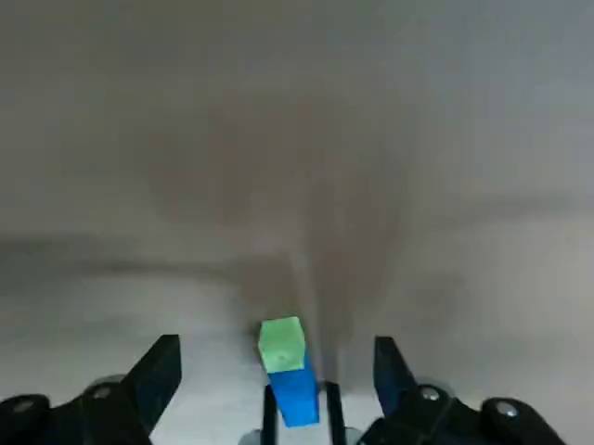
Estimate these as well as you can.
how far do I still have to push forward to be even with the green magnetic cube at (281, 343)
1.4 cm

